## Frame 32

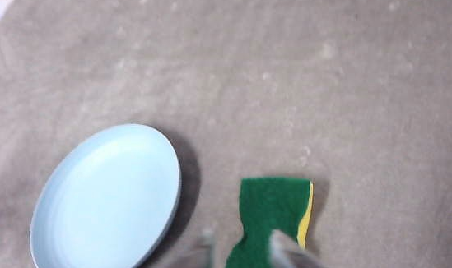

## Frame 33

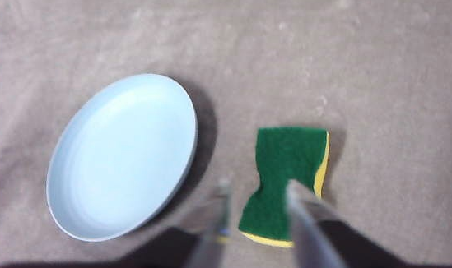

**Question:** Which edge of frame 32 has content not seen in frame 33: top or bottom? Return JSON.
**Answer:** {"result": "top"}

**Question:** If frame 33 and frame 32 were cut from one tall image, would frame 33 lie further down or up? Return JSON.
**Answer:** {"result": "down"}

